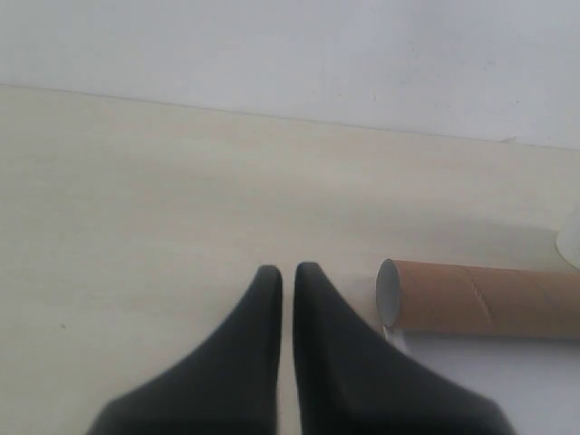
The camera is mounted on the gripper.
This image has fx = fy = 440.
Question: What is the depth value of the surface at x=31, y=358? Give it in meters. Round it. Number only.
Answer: 0.30

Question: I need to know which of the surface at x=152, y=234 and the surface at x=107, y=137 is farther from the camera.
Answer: surface at x=107, y=137

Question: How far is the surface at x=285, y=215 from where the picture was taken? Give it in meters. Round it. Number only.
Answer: 0.46

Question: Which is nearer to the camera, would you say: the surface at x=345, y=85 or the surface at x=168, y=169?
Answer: surface at x=168, y=169

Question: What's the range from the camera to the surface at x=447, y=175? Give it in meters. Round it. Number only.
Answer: 0.58

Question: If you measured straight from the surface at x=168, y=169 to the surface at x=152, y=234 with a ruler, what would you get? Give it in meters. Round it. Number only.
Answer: 0.12

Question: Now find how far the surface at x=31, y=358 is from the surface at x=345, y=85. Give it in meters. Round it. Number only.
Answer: 0.49

